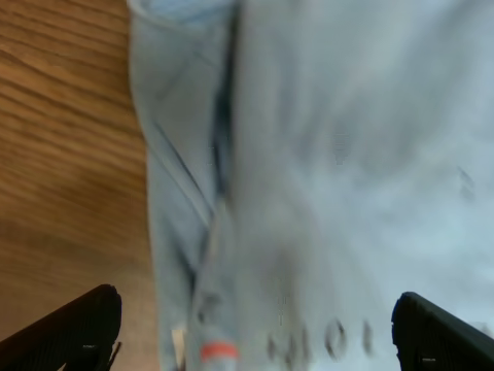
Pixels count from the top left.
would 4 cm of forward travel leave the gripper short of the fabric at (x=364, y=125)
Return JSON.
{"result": true}
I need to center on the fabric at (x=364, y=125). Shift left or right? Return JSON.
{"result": "right"}
